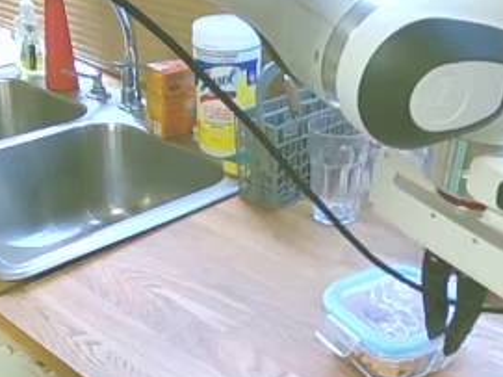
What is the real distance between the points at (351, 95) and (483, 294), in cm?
24.7
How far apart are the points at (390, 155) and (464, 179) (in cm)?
10.5
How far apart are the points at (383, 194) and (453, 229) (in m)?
0.083
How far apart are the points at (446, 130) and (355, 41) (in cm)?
7.8
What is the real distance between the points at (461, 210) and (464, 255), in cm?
3.6
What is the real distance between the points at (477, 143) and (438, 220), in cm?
10.0
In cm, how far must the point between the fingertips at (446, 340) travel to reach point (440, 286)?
6.2
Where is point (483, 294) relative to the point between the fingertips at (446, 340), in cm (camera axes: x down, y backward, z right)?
-4.5, 4.9, 2.0
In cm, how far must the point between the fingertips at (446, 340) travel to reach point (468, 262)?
10.9
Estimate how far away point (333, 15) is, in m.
0.462
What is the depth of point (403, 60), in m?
0.418
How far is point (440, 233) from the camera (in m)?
0.593
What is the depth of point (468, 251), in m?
0.573
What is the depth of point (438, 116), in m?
0.441
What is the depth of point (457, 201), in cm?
54.8
